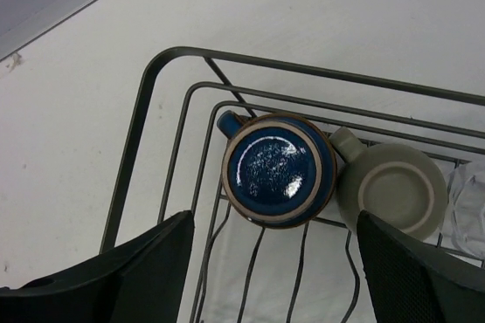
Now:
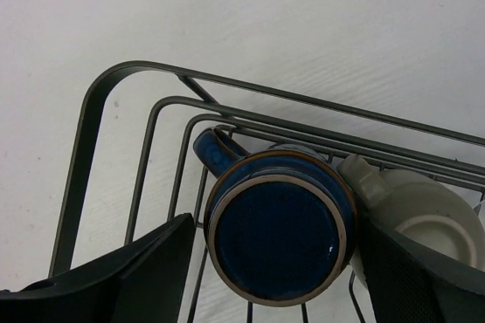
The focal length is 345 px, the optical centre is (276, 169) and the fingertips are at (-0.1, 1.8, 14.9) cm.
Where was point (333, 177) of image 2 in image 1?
[316, 131]
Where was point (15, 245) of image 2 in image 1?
[76, 224]
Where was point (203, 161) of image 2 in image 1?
[223, 131]
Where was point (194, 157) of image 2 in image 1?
[217, 136]
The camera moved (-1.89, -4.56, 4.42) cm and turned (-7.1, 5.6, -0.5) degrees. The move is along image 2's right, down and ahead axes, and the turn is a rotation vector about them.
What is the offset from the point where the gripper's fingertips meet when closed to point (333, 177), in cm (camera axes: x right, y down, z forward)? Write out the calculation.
In image 1: (316, 131)
Lens distortion: small
With the camera's turn undone = (316, 131) rotated by (7.1, -5.6, 0.5) degrees = (283, 87)
Parallax in y = 87 - 177 = -90 px
Pixels from centre = 87 - 169 = -82 px
Depth = (focal length * move down - pixels from centre * move ahead) / parallax = (345 * (-4.56) - (-82) * 4.42) / (-90) = (-1573.2 - (-362.44)) / (-90) = -1210.76 / (-90) = 13.5 cm
Right of the camera = (x - centre x) * depth / focal length = (333 - 276) * 13.5 / 345 = 2.2 cm
Down from the camera = (y - centre y) * depth / focal length = (177 - 169) * 13.5 / 345 = 0.3 cm
From the fingertips = (right, down, depth) - fingertips = (2.2, 0.3, 13.5) - (-0.1, 1.8, 14.9) = (2.3, -1.5, -1.4) cm
Would closing now pinch that exact spot? no
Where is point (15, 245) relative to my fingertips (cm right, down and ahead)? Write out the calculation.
In image 1: (76, 224)
Lens distortion: small
With the camera's turn undone = (76, 224) rotated by (7.1, -5.6, 0.5) degrees = (31, 181)
Parallax in y = 181 - 245 = -64 px
Pixels from centre = 181 - 169 = 12 px
Depth = (focal length * move down - pixels from centre * move ahead) / parallax = (345 * (-4.56) - 12 * 4.42) / (-64) = (-1573.2 - 53.04) / (-64) = -1626.24 / (-64) = 25.4 cm
Right of the camera: about -19.5 cm
Down from the camera: about 5.7 cm
From the fingertips = (right, down, depth) - fingertips = (-19.5, 5.7, 25.4) - (-0.1, 1.8, 14.9) = (-19.4, 3.9, 10.5) cm
Would closing now pinch that exact spot? no
